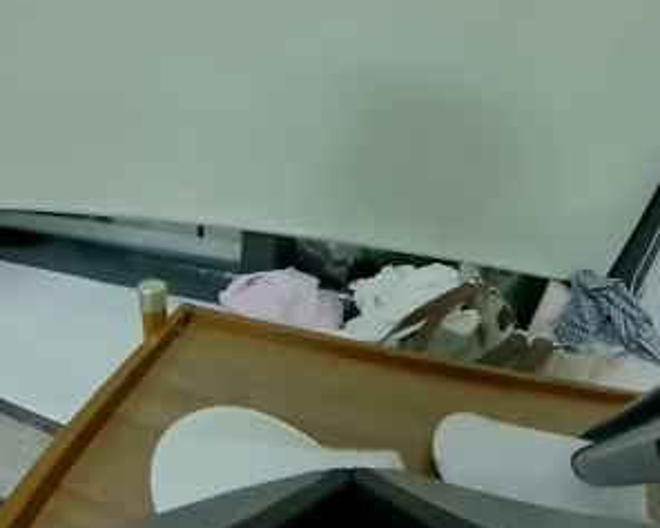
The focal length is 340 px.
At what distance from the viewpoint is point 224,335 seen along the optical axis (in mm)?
296

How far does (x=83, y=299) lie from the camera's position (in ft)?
2.52

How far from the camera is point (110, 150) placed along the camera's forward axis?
0.61 meters

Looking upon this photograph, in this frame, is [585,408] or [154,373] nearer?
[154,373]

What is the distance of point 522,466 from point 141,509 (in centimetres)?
22.7

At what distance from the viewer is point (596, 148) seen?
22.83 inches

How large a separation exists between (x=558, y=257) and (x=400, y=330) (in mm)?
463

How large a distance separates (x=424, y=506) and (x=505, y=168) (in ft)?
2.24

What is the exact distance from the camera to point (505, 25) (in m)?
0.50

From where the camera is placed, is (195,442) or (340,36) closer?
(195,442)

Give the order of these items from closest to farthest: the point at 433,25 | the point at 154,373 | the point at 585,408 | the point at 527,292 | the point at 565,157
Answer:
the point at 154,373, the point at 585,408, the point at 433,25, the point at 565,157, the point at 527,292

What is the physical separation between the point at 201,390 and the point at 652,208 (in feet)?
3.20

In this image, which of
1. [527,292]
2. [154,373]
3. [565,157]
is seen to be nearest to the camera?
[154,373]

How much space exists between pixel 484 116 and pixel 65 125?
833 millimetres

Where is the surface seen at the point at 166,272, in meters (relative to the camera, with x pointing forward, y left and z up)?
(0.865, 0.443, -0.017)

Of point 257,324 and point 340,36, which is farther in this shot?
point 340,36

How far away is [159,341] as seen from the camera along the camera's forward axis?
25.7cm

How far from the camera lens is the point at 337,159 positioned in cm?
62.4

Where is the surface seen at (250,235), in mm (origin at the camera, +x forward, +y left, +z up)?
(703, 167, 62)

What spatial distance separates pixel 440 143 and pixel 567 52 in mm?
311

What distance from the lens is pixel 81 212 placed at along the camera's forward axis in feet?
2.19

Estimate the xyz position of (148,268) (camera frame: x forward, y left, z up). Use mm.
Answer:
(872, 501, -4)

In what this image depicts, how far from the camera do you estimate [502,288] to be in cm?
94.5
